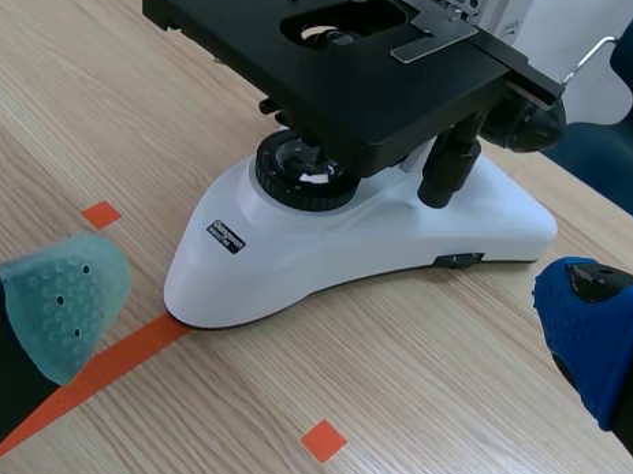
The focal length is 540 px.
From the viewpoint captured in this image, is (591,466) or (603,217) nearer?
(591,466)

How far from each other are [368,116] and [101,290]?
133 millimetres

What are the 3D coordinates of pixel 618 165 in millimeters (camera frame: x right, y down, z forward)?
(671, -160, 1131)

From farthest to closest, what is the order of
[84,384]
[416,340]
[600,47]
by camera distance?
[600,47], [416,340], [84,384]

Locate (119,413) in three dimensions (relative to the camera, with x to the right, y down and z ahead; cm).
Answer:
(-10.6, 9.6, 29.5)

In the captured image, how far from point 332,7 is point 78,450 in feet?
0.845

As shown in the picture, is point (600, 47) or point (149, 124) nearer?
point (149, 124)

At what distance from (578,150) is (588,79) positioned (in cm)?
15.4

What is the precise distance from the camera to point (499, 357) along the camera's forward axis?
0.365 meters

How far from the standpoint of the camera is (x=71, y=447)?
0.918 ft

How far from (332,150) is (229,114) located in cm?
29.7

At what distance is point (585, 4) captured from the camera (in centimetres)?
110.6

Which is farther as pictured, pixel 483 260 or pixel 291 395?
pixel 483 260

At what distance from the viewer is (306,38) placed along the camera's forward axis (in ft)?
0.837

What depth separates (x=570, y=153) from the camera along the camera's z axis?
3.774 feet

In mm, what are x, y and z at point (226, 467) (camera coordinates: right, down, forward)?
(-48, 123, 285)

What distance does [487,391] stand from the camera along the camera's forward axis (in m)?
0.345

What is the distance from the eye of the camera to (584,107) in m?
1.177

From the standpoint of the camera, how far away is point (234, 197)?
33.2cm

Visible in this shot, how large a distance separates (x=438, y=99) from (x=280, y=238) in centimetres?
12.7

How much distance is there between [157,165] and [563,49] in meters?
1.084

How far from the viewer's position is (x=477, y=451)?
1.034 ft

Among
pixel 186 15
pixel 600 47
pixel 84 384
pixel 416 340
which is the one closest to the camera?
pixel 186 15
